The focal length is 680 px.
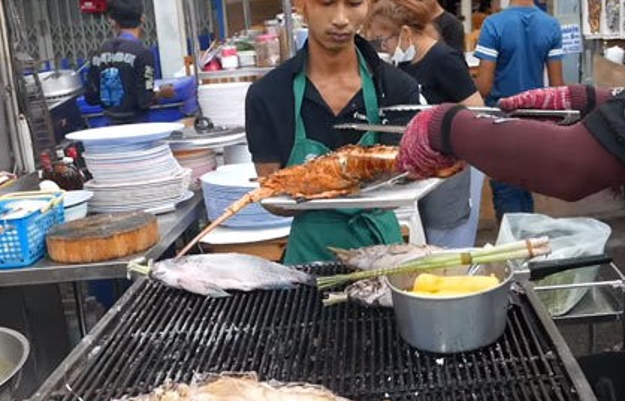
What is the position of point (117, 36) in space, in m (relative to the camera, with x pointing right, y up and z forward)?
(-2.06, 1.74, 7.33)

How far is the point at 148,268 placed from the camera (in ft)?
9.00

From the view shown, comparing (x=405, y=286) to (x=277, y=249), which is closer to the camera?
(x=405, y=286)

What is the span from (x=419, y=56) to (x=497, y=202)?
5.96ft

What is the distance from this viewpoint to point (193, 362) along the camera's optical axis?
207 cm

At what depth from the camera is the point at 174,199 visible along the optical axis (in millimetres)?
3887

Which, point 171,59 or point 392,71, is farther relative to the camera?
point 171,59

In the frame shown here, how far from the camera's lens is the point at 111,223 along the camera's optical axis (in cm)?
341

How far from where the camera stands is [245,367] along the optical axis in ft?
6.64

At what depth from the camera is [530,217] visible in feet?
14.4

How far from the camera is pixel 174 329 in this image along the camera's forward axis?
2.30 meters

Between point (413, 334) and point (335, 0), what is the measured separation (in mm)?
1490

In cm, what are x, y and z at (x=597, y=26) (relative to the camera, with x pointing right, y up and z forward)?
(285, 174, 658)

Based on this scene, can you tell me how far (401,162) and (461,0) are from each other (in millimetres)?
8920

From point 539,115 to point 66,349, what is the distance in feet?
11.7

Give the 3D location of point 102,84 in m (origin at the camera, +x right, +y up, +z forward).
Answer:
(-2.07, 1.15, 6.87)

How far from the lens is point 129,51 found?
6.85 meters

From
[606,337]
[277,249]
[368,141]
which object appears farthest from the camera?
[606,337]

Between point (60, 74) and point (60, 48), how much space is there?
3.33 m

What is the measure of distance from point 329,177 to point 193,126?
2.60 m

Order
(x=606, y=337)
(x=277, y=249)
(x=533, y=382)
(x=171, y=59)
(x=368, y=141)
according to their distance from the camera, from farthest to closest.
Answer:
(x=171, y=59)
(x=606, y=337)
(x=277, y=249)
(x=368, y=141)
(x=533, y=382)

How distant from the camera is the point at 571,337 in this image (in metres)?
4.99
